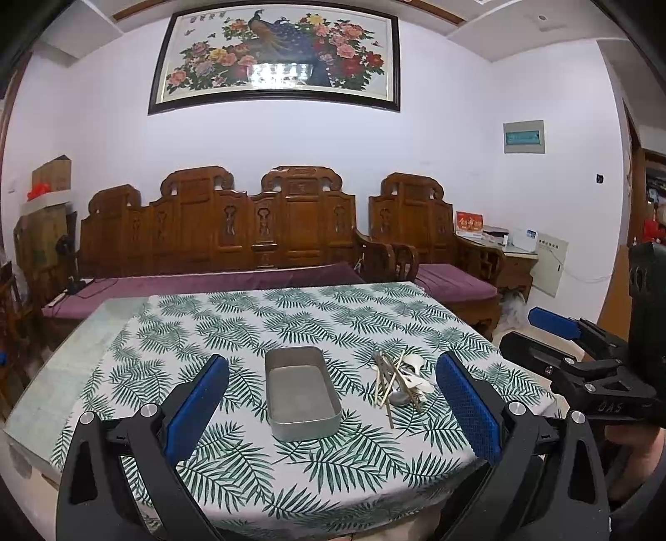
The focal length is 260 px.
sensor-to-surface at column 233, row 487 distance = 27 cm
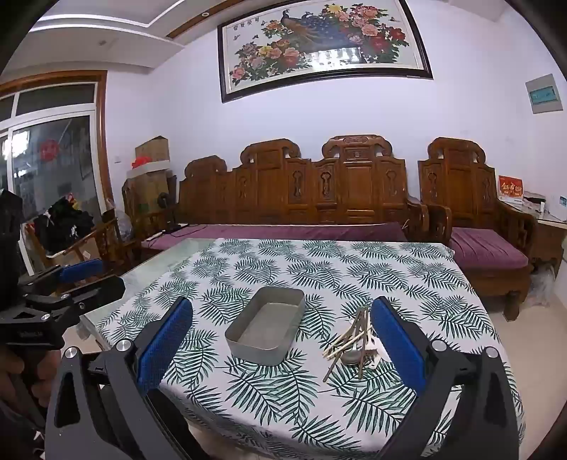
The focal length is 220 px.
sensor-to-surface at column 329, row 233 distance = 137 cm
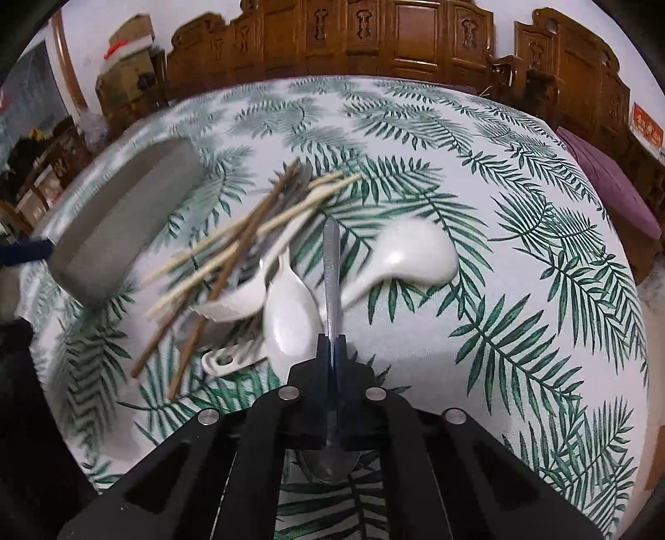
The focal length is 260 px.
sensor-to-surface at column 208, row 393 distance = 12 cm
